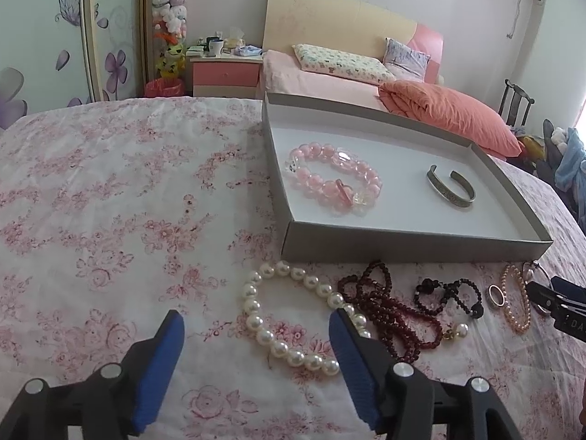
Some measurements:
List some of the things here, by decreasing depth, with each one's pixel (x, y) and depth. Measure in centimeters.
- pink nightstand: [228, 75]; 160.5 cm
- red trash bin: [163, 87]; 160.0 cm
- white floral pillow: [311, 58]; 144.1 cm
- pink pillow: [460, 114]; 92.0 cm
- silver ring: [451, 196]; 24.4 cm
- gray shallow box: [410, 222]; 21.7 cm
- pink pearl bracelet: [336, 194]; 21.5 cm
- black bead bracelet: [428, 285]; 16.7 cm
- dark red bead necklace: [370, 298]; 16.0 cm
- white pearl necklace: [294, 357]; 13.3 cm

